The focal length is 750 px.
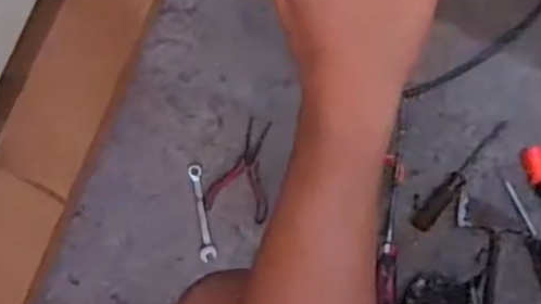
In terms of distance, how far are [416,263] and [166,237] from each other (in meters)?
0.334

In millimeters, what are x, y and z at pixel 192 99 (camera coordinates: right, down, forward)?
(-111, -75, 1063)

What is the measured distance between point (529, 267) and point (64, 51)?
0.652m

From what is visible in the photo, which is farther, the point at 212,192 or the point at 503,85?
the point at 503,85

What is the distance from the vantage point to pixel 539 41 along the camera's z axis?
1.172m

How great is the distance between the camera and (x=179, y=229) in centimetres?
100.6

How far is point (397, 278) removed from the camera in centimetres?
98.9

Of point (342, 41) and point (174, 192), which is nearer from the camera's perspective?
point (342, 41)

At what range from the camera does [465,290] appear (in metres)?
0.943

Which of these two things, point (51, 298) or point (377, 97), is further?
point (51, 298)

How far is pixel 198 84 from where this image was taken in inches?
42.15

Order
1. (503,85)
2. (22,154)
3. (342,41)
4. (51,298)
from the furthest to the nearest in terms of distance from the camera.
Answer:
(503,85), (51,298), (22,154), (342,41)

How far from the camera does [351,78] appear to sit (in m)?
0.375

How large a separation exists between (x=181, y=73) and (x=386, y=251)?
0.381 metres

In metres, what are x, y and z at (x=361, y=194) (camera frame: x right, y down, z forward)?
(0.046, 0.022, 0.387)

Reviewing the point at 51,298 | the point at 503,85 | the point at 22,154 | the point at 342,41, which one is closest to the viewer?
the point at 342,41

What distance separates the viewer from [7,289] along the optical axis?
28.31 inches

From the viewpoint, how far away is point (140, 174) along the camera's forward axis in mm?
1036

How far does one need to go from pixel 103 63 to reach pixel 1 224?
20.5 centimetres

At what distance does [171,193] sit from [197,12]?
0.907 ft

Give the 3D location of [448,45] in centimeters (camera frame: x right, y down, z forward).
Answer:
(26.4, -16.0, 115.1)

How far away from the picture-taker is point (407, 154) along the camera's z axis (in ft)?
3.499

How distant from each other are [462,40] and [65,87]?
65.4 cm
